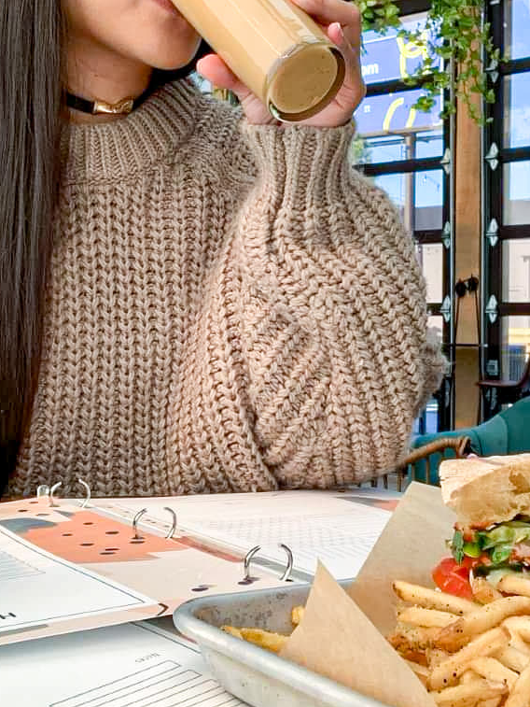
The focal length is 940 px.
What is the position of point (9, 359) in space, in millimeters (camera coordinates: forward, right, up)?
(1256, -340, -7)

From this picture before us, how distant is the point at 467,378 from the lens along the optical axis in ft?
23.9

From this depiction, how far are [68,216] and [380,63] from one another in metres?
6.96

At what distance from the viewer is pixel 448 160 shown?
7.39m

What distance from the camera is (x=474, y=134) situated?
7222 mm

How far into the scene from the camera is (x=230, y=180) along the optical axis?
4.96 feet

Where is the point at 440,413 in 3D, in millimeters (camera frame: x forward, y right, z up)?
(7608, 1402, -471)

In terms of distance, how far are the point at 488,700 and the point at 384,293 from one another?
0.82 m

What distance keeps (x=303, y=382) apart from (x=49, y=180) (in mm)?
451

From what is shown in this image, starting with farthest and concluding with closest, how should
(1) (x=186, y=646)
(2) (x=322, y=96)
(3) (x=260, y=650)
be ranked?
(2) (x=322, y=96), (1) (x=186, y=646), (3) (x=260, y=650)

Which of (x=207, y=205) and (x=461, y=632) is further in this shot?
(x=207, y=205)

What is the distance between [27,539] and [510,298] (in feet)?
22.0

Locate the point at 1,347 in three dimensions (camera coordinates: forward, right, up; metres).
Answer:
(1.25, -0.35, 0.01)

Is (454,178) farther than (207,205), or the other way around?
(454,178)

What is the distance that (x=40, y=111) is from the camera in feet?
4.30

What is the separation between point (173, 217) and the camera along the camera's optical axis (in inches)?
56.3

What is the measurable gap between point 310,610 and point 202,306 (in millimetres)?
964

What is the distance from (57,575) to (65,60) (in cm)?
85

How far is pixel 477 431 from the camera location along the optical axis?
416 centimetres

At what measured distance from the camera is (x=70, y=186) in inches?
54.1

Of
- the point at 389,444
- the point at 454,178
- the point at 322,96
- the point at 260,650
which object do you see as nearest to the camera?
the point at 260,650

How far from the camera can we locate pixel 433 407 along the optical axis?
7758mm

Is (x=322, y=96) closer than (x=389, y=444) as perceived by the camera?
Yes
